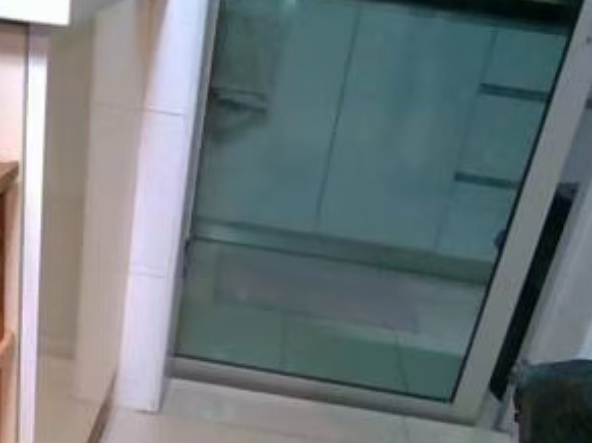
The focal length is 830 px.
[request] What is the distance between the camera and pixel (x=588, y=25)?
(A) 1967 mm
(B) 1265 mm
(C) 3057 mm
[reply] (B) 1265 mm
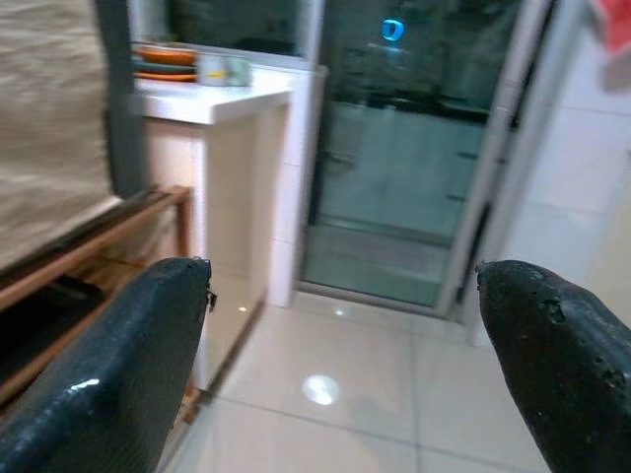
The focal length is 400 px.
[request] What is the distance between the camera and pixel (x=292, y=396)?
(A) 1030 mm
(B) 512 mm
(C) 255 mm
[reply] (A) 1030 mm
